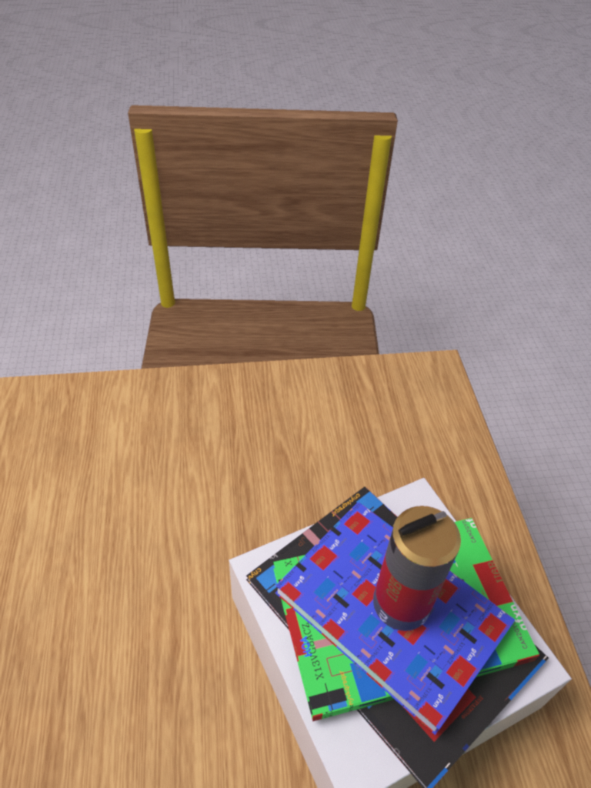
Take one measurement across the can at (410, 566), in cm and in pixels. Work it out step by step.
True size ≈ 5.0 cm
Edges: (384, 558), (445, 578)
Apparent size = √((445 − 384)² + (578 − 558)²) = 64 px
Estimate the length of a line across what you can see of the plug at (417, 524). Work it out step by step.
True size ≈ 4.2 cm
Edges: (399, 533), (446, 513)
Apparent size = √((446 − 399)² + (533 − 513)²) = 51 px
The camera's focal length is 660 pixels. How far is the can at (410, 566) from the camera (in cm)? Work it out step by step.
Distance = focal length × true size ÷ apparent size = 660 × 5.0 ÷ 64 = 51.6 cm
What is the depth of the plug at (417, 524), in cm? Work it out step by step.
Distance = focal length × true size ÷ apparent size = 660 × 4.2 ÷ 51 = 54.4 cm
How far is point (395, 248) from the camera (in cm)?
222.0
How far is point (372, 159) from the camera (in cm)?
107.7
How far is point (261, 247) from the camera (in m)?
1.211
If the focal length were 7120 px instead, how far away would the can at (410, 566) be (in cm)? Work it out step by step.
Distance = focal length × true size ÷ apparent size = 7120 × 5.0 ÷ 64 = 556.2 cm
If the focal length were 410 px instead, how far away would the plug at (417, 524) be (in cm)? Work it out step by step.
Distance = focal length × true size ÷ apparent size = 410 × 4.2 ÷ 51 = 33.8 cm
